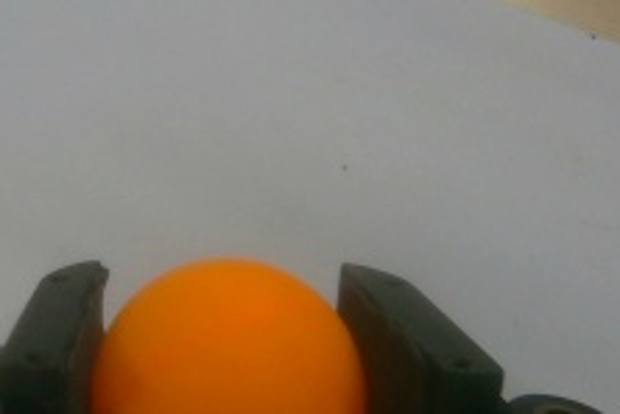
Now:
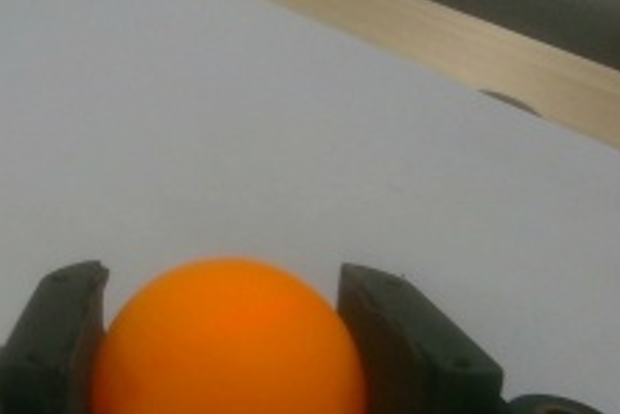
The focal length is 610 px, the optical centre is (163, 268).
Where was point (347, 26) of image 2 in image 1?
out of view
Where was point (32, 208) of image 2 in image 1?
out of view
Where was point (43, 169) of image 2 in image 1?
out of view
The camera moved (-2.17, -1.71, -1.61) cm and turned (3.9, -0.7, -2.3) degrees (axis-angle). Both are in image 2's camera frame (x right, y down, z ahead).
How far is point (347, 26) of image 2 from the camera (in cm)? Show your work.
Same point in image 1: out of view, so can't triangulate
Depth ≈ 32.3 cm
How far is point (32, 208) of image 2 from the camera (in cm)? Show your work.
Same point in image 1: out of view, so can't triangulate
Depth ≈ 21.4 cm
